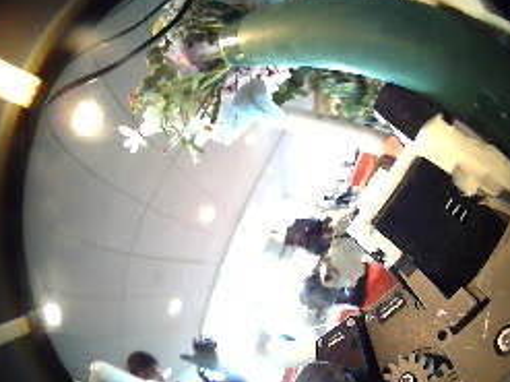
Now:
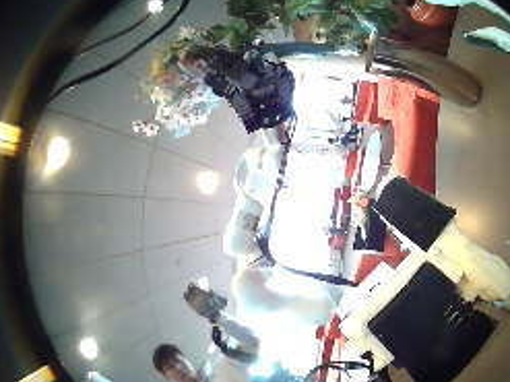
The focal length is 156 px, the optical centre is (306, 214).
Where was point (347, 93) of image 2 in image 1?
[347, 159]
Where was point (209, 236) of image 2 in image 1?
[195, 263]
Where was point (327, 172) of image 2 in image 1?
hidden
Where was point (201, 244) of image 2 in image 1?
[185, 268]
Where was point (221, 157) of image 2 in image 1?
[226, 193]
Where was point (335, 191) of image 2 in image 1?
hidden
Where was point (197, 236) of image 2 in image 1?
[183, 260]
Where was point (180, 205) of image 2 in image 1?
[178, 226]
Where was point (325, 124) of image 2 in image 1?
[323, 183]
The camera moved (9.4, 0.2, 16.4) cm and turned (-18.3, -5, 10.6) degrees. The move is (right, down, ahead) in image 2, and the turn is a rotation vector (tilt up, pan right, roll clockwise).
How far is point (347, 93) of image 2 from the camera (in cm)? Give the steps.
In image 1: (347, 159)
Lens distortion: too large to triangulate
Depth ≈ 447.0 cm
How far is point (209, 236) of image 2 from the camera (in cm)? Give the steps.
In image 1: (195, 263)
Lens distortion: too large to triangulate
Depth ≈ 235.2 cm
